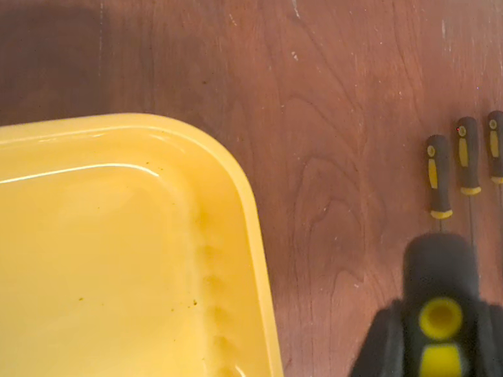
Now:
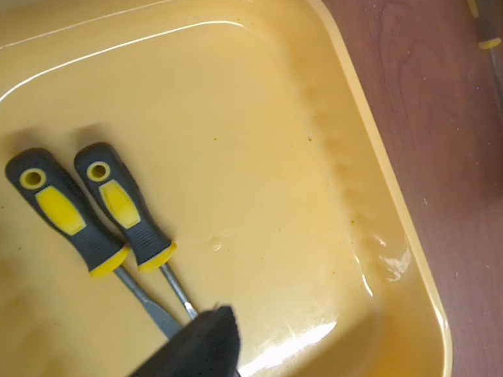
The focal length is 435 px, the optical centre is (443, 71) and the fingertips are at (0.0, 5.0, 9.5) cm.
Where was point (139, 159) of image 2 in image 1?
out of view
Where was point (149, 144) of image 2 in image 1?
out of view
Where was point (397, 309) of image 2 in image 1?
out of view
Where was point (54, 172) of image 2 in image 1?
out of view
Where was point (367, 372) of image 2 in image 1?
out of view
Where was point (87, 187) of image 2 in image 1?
out of view
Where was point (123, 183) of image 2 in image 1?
out of view
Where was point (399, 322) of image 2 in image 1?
out of view
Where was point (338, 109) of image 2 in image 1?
[234, 277]
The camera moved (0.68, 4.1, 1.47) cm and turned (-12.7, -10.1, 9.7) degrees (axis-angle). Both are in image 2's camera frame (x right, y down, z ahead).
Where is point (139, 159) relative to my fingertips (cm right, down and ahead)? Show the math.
In image 1: out of view, so can't triangulate
Depth ≈ 21.9 cm
Right of the camera ≈ -15.3 cm
Down from the camera ≈ 4.2 cm
Offset = (right, down, depth) − fingertips = (-15.3, 4.2, 21.9) − (0.0, 5.0, 9.5) = (-15.3, -0.8, 12.4) cm
Is that point where the fingertips would close? no
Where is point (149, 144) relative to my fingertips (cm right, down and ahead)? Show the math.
In image 1: out of view, so can't triangulate
Depth ≈ 22.1 cm
Right of the camera ≈ -15.0 cm
Down from the camera ≈ 3.5 cm
Offset = (right, down, depth) − fingertips = (-15.0, 3.5, 22.1) − (0.0, 5.0, 9.5) = (-15.0, -1.5, 12.6) cm
Is that point where the fingertips would close? no
